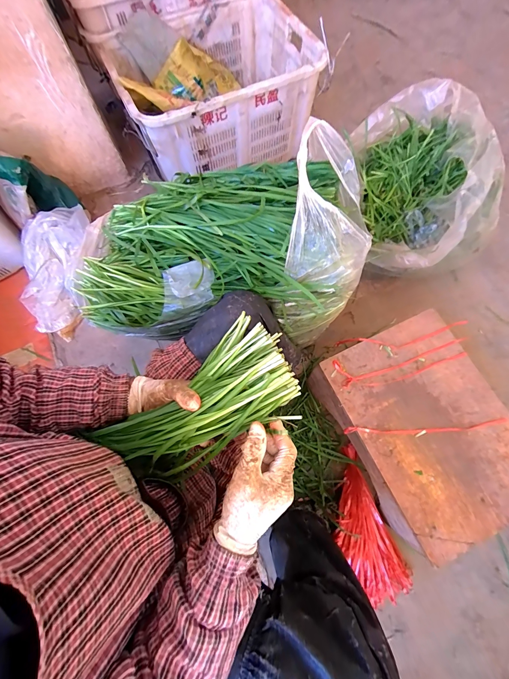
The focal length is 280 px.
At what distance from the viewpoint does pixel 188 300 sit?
0.53m

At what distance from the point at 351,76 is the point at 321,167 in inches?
53.18

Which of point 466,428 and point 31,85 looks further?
point 31,85

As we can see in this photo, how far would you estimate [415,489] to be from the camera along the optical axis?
0.58 meters

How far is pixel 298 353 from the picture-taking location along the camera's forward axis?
0.72 m

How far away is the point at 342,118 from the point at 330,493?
1.67 metres

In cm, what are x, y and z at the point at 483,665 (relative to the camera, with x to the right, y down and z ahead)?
(56.3, 79.9, 69.2)

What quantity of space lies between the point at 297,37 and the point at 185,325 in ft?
4.05

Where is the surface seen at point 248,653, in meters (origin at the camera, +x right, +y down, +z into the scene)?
(-0.008, 0.425, 0.382)

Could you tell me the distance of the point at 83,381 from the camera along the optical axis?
41.9 cm

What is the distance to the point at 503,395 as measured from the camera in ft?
3.02

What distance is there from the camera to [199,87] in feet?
3.77

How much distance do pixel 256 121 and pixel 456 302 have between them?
3.105 ft

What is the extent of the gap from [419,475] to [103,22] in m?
1.67

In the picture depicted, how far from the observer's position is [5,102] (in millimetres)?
837

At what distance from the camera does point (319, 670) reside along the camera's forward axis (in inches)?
13.88

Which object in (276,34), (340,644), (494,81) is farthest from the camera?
(494,81)

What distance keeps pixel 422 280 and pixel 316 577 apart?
0.97 metres

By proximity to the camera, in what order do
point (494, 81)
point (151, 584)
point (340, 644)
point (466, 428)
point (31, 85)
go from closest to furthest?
point (151, 584), point (340, 644), point (466, 428), point (31, 85), point (494, 81)

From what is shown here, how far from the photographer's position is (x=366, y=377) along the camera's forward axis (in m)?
0.65

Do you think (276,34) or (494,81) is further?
(494,81)

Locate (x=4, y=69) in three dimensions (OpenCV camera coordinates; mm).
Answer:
(-695, -752, 786)

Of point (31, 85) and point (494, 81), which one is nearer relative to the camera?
point (31, 85)
